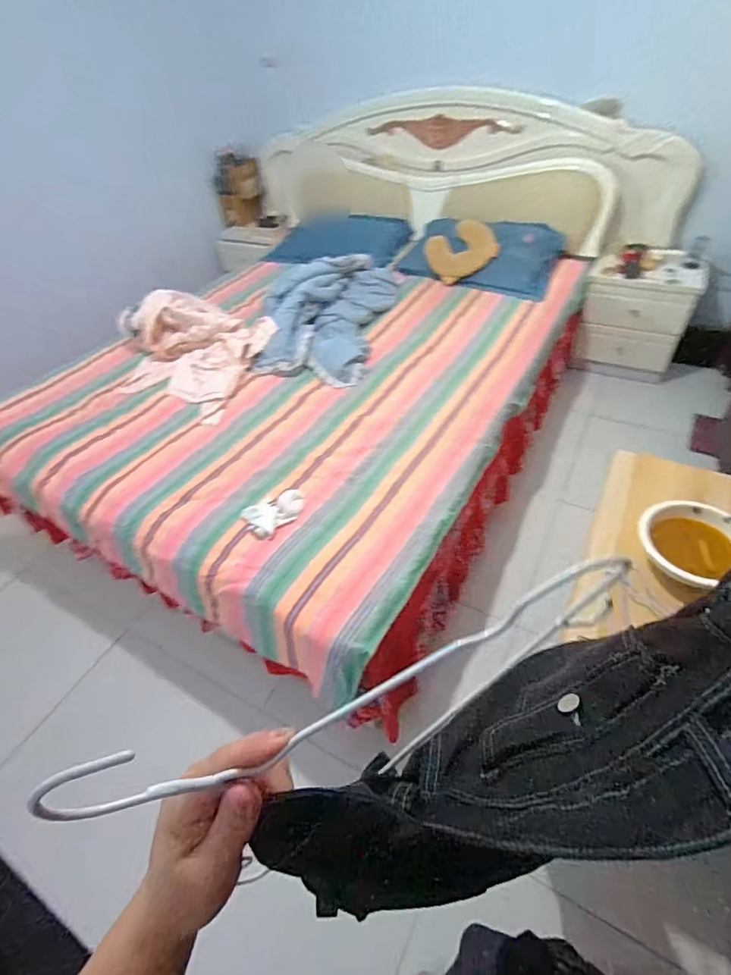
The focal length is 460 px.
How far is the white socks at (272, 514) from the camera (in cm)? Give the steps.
Opposite edges: (245, 525), (304, 498)
Real size ≈ 17.2 cm
Size in pixels = √((304 - 245)² + (525 - 498)²) = 65 px
Distance from the camera = focal length · real size / size in pixels = 460 · 17.2 / 65 = 121.7 cm
